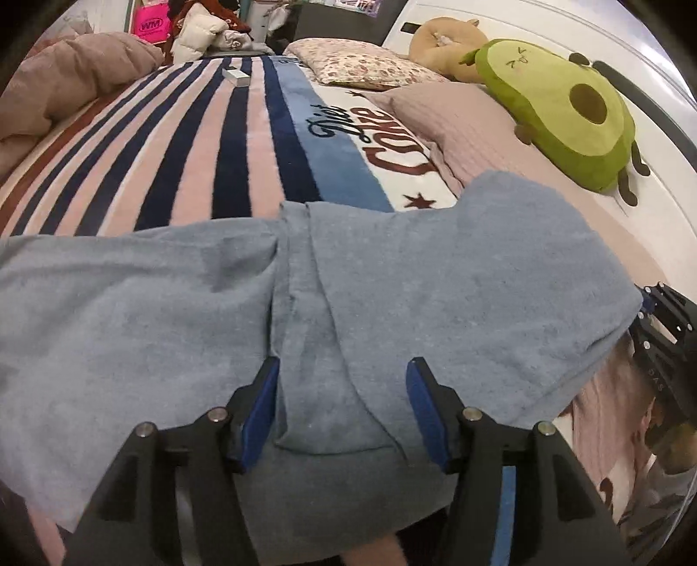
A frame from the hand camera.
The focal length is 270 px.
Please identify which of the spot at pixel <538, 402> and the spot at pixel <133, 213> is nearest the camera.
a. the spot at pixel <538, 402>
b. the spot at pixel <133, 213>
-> a
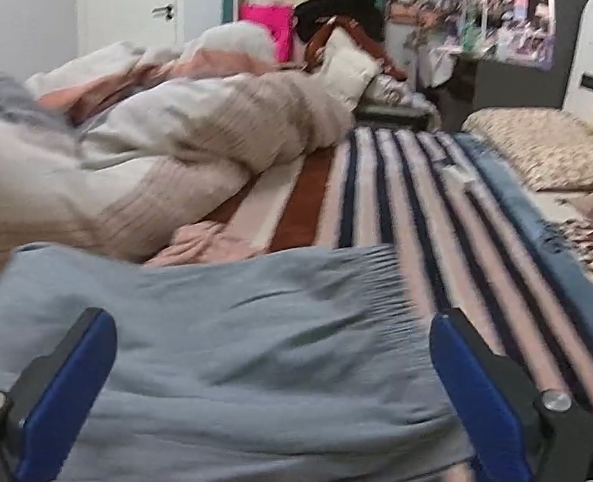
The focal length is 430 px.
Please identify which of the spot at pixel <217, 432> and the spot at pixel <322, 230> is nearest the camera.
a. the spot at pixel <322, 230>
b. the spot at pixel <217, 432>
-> b
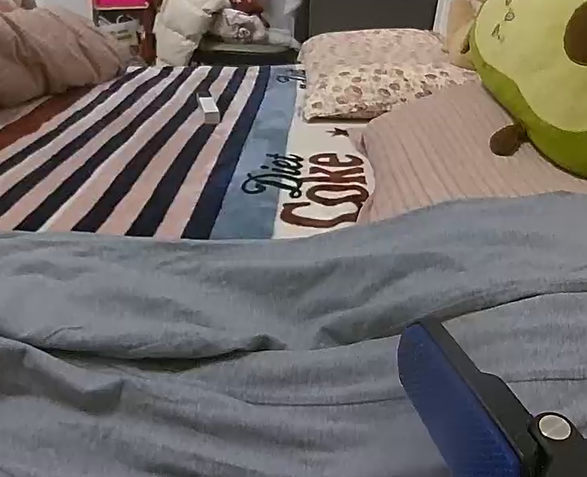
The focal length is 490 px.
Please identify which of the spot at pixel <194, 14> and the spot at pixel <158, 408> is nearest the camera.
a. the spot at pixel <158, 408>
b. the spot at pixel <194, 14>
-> a
